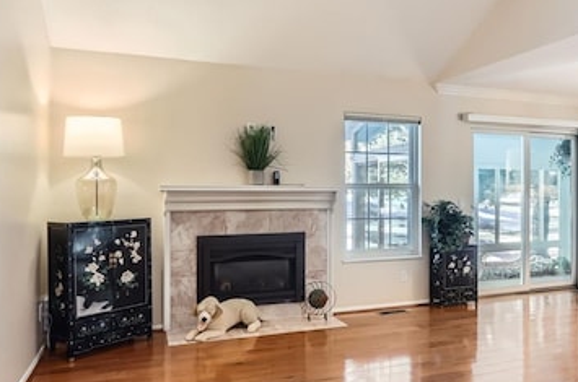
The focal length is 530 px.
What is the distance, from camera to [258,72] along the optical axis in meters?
5.14

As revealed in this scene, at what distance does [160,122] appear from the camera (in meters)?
4.93

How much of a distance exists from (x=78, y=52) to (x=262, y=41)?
153 cm

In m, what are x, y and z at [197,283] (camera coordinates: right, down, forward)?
(-0.78, 0.83, 4.85)

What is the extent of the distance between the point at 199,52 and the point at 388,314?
120 inches

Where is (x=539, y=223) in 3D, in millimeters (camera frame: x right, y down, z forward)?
(3128, 407, 6195)

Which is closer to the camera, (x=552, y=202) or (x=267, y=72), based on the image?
(x=267, y=72)

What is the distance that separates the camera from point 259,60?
505 centimetres

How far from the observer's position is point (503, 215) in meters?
6.01

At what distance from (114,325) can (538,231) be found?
4.83m

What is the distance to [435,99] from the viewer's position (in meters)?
5.62

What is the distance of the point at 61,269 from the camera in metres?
4.13

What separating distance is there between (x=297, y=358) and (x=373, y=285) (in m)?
1.72

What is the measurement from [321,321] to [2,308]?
104 inches

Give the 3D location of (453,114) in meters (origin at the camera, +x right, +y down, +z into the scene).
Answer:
(1.84, -0.85, 5.69)

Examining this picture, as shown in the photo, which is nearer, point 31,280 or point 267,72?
point 31,280

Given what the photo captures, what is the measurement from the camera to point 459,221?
536 cm

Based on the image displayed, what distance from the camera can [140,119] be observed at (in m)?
4.90

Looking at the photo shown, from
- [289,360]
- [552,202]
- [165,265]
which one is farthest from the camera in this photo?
[552,202]

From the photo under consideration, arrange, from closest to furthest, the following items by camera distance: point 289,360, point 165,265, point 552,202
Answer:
point 289,360, point 165,265, point 552,202

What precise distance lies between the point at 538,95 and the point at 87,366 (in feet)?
17.5

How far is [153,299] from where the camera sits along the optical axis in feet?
16.2

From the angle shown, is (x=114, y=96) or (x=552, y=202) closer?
(x=114, y=96)
